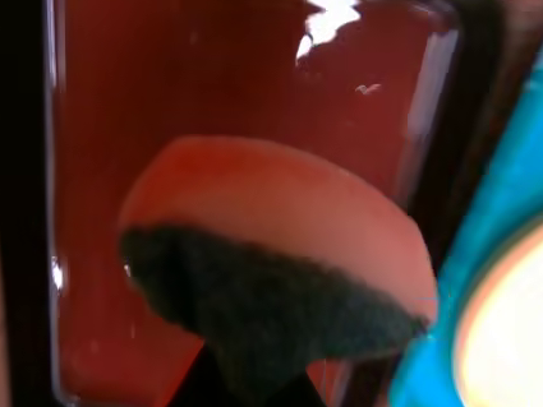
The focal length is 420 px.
Operator: Estimate depth: the surface at 134,396. No need to be exact. Tell me briefly.
Robot: About 26 cm.
Operator: Estimate depth: the surface at 74,151. No need to be exact. Tell me briefly.
Robot: About 19 cm.
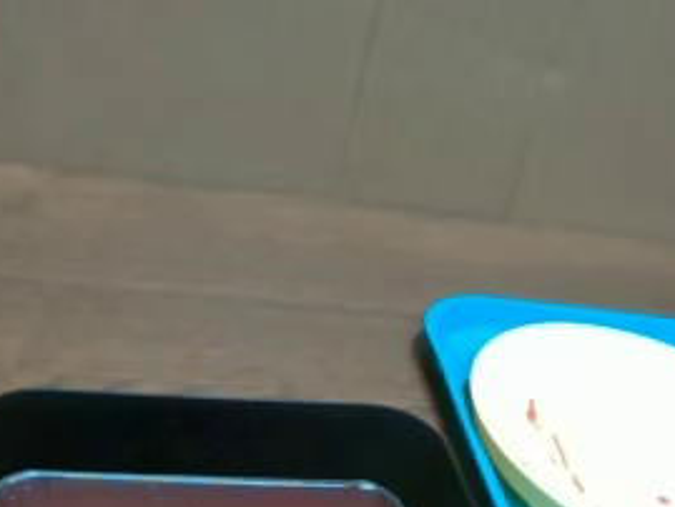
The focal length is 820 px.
Operator: Estimate depth: the surface at 478,365. No need to be exact. Tell me briefly.
Robot: About 44 cm.
Operator: Estimate depth: the surface at 79,229. No need to be exact. Tell me briefly.
Robot: About 51 cm.
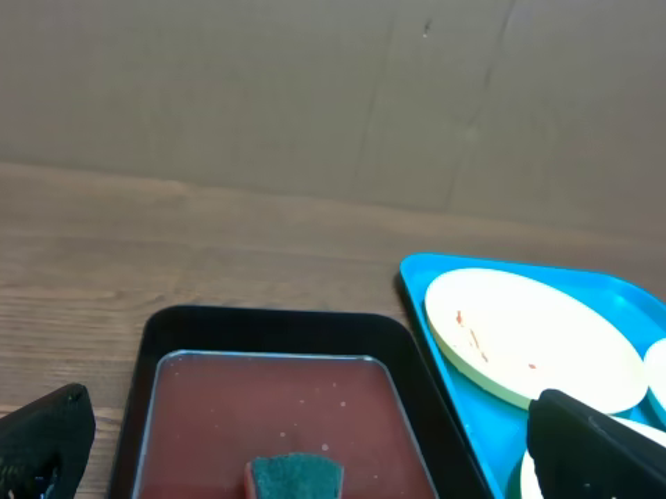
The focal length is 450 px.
Operator: Estimate depth: the surface at 124,219. No need to be exact. Tell me briefly.
Robot: About 47 cm.
Operator: Estimate depth: the surface at 496,397. No need to be exact. Tell me briefly.
Robot: About 35 cm.
